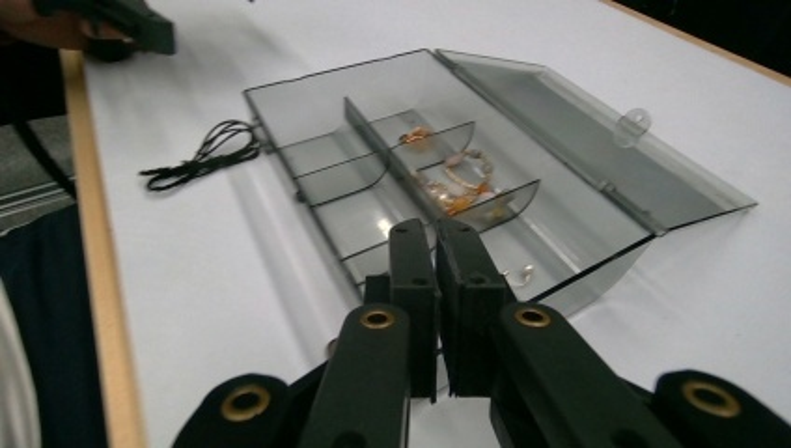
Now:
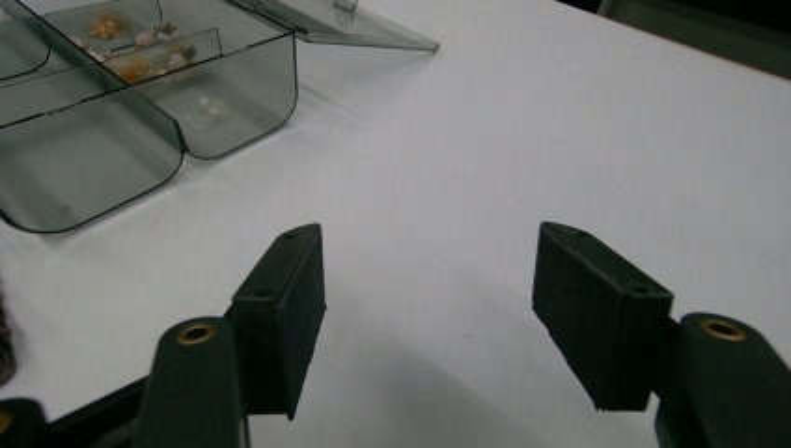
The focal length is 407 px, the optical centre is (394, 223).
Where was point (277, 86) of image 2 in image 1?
[613, 276]
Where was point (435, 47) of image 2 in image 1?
[752, 204]
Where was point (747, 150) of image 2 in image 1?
out of view
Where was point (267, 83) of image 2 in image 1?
[609, 276]
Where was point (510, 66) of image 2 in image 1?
out of view
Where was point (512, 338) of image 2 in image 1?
out of view
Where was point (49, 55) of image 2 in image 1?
[383, 174]
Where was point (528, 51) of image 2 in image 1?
out of view
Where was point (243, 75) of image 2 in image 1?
[598, 277]
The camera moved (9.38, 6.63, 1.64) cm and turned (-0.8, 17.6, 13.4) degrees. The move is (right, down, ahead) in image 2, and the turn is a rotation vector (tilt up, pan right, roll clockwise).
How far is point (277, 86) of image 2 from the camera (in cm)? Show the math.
In image 1: (613, 276)
Lens distortion: small
Corrected for the turn = (613, 276) rotated by (0.8, -17.6, -13.4) degrees = (476, 232)
Parallax in x = 476 - 277 = 199 px
Pixels from centre = 476 - 394 = 82 px
Depth = (focal length × move right - pixels from centre × move ahead) / parallax = (407 × 9.38 - 82 × 1.64) / 199 = (3817.66 - 134.48) / 199 = 3683.18 / 199 = 18.5 cm
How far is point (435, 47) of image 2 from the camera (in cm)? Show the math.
In image 1: (752, 204)
Lens distortion: small
Corrected for the turn = (752, 204) rotated by (0.8, -17.6, -13.4) degrees = (563, 147)
Parallax in x = 563 - 435 = 128 px
Pixels from centre = 563 - 394 = 169 px
Depth = (focal length × move right - pixels from centre × move ahead) / parallax = (407 × 9.38 - 169 × 1.64) / 128 = (3817.66 - 277.16) / 128 = 3540.5 / 128 = 27.7 cm
